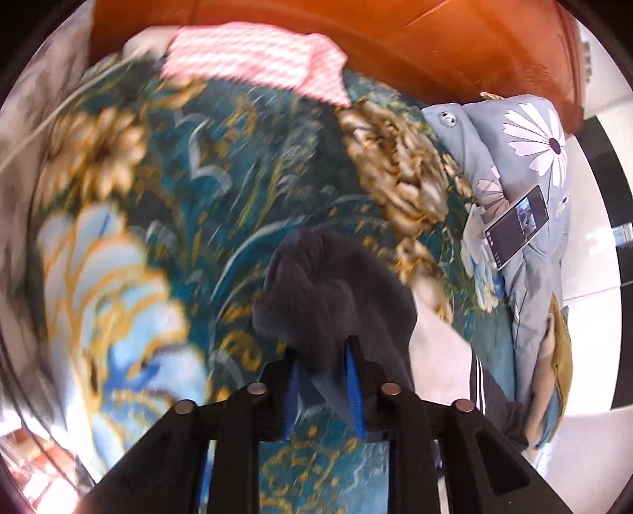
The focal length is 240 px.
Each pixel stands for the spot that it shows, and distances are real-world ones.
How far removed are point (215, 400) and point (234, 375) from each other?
0.020 m

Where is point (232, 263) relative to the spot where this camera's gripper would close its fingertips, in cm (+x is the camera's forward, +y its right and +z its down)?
(1.3, -5.3, -4.3)

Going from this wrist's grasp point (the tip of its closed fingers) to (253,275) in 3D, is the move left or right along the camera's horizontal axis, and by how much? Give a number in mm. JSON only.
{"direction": "left", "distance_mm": 41}

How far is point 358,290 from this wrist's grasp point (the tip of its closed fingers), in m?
0.045

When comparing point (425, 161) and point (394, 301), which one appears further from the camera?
point (425, 161)

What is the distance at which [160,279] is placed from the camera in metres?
0.117

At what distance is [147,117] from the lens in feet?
0.384

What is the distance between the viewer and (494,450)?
0.045m

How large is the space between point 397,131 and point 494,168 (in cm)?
21.6

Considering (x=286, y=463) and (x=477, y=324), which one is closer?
(x=286, y=463)

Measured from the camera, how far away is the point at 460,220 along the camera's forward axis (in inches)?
12.90

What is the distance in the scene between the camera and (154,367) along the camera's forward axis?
0.106 m

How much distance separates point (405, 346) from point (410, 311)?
29 millimetres

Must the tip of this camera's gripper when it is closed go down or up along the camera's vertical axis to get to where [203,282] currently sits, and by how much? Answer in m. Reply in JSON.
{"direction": "up", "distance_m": 0.032}

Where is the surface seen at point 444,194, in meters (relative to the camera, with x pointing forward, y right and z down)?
(0.312, 0.184, -0.124)

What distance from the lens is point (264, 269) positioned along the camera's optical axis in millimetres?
155

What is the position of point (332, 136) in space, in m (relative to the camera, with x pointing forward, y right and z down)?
(0.215, 0.013, -0.142)

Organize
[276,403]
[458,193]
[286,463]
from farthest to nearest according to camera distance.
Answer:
1. [458,193]
2. [286,463]
3. [276,403]

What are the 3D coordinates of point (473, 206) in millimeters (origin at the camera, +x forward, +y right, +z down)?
(361, 276, -127)

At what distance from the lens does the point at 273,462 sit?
128mm

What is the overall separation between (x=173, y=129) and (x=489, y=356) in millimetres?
483

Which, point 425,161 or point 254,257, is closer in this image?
point 254,257

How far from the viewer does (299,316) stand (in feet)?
0.393

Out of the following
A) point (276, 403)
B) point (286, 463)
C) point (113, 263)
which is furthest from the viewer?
point (286, 463)

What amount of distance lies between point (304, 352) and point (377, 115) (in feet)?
1.030

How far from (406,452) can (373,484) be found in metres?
0.188

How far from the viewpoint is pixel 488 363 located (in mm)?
306
